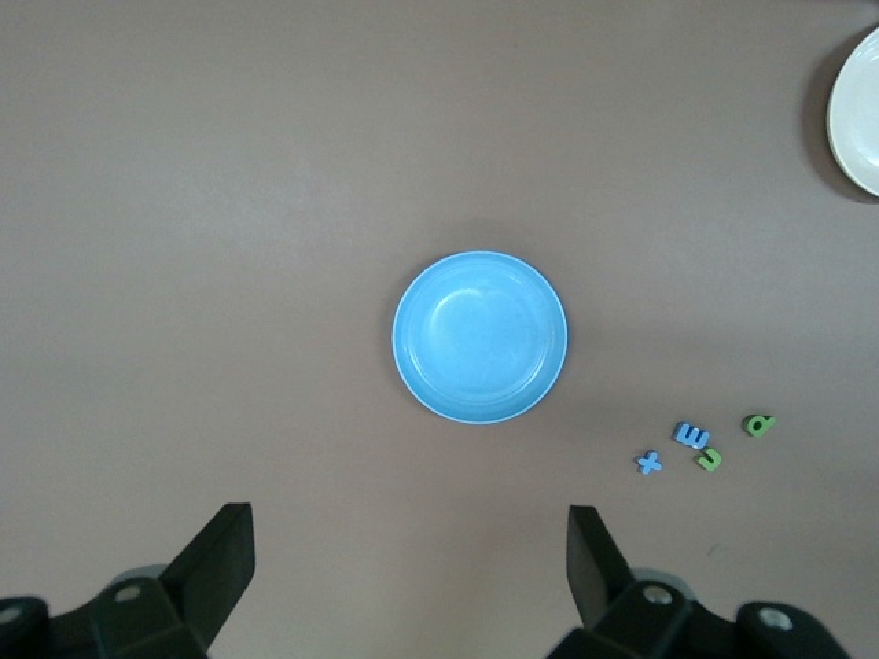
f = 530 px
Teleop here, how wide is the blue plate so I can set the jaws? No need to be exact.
200 mm wide.
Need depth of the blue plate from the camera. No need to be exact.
About 626 mm.
